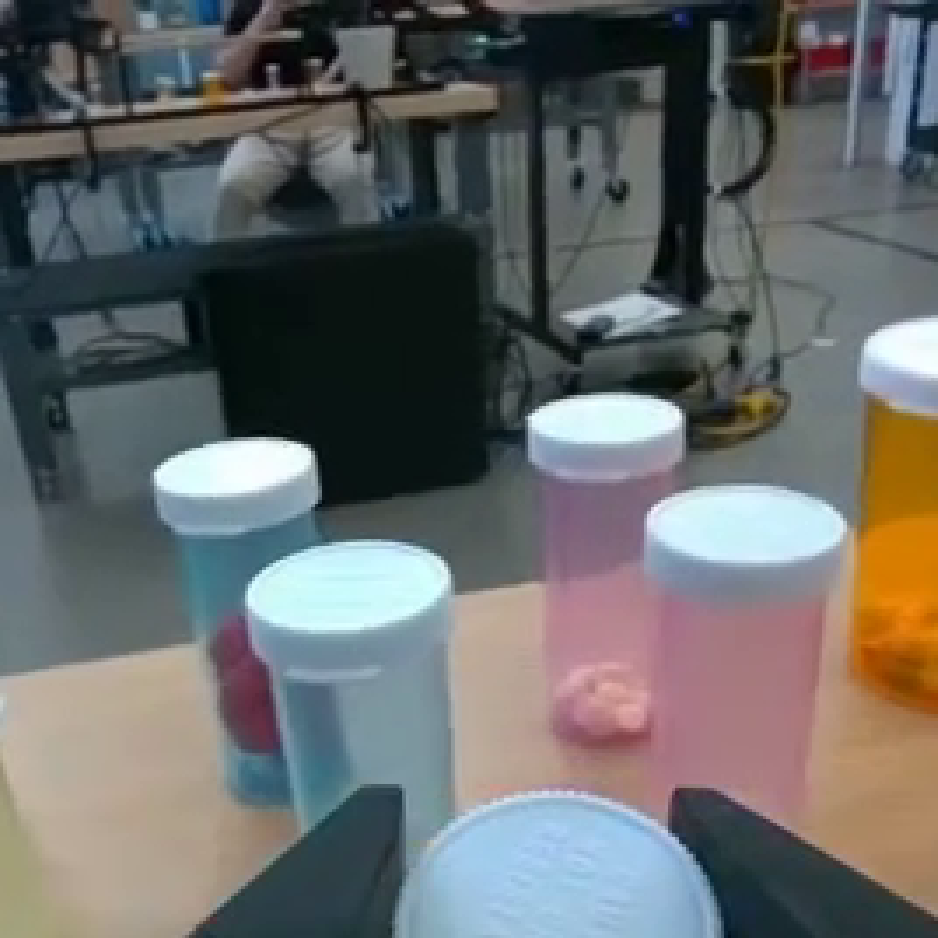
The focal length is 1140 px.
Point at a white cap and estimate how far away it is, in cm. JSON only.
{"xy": [554, 904], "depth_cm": 8.8}
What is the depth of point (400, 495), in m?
2.623
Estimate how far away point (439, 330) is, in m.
2.478
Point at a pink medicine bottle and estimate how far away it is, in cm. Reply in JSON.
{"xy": [603, 435], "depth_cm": 19.1}
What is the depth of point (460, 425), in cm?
259.6
